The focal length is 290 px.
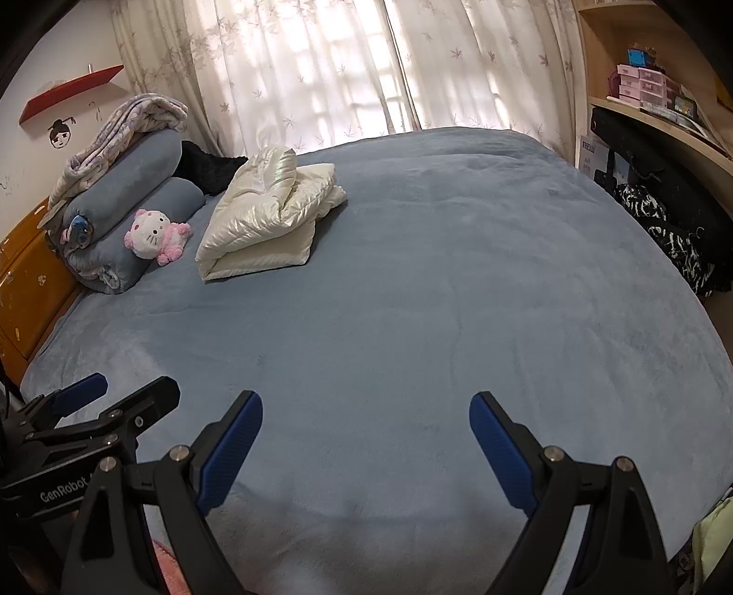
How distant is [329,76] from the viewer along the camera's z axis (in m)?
1.089

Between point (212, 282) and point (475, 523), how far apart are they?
651 millimetres

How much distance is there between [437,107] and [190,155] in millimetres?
1240

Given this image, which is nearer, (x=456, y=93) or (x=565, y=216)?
(x=565, y=216)

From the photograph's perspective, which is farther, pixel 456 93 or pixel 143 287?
pixel 456 93

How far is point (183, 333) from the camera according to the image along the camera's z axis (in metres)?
0.478

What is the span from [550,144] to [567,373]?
1.233 m

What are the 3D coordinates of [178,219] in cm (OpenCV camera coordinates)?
(-76.0, -32.9, 94.9)

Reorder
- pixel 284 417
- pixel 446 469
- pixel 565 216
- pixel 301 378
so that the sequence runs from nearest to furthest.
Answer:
1. pixel 446 469
2. pixel 284 417
3. pixel 301 378
4. pixel 565 216

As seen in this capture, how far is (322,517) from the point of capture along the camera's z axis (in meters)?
0.215

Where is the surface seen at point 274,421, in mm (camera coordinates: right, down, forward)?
(-112, 149, 310)

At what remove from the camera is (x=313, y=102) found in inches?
46.90

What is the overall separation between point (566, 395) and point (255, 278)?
0.559 m

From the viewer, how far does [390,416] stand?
0.287 meters

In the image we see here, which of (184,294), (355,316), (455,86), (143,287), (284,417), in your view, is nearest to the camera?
(284,417)

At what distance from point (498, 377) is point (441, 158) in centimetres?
77.1

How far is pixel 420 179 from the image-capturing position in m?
0.726

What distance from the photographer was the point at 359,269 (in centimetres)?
48.8

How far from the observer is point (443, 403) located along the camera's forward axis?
28.5 cm

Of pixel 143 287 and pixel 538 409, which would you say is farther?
pixel 143 287

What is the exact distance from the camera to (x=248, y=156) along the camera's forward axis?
137.7 cm

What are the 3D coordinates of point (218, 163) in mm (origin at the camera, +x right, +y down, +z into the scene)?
(-771, -713, 1234)

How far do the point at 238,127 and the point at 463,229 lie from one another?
1.417 meters
